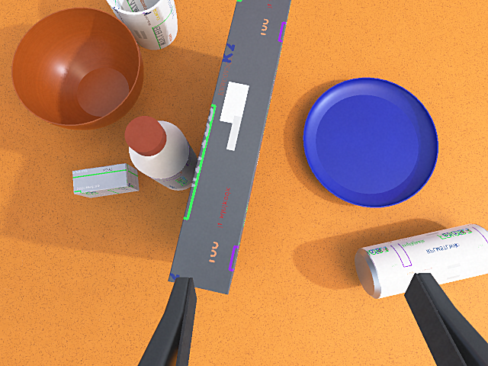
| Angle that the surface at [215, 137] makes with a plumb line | 90 deg |
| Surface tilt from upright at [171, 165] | 26 deg |
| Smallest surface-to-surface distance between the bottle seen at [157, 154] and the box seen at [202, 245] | 0.8 in |
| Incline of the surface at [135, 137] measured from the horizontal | 0 deg |
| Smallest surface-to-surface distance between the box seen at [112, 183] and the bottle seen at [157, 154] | 0.9 in |
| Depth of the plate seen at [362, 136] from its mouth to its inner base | 0.4 in |
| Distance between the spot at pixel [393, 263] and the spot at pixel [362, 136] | 6.1 in |
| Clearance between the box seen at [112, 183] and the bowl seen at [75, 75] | 1.6 in |
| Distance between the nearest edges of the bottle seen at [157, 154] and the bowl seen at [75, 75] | 1.8 in |
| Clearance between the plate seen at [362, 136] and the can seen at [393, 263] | 1.5 in |
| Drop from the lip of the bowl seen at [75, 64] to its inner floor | 2.5 in |
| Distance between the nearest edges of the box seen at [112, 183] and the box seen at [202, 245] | 3.5 in |
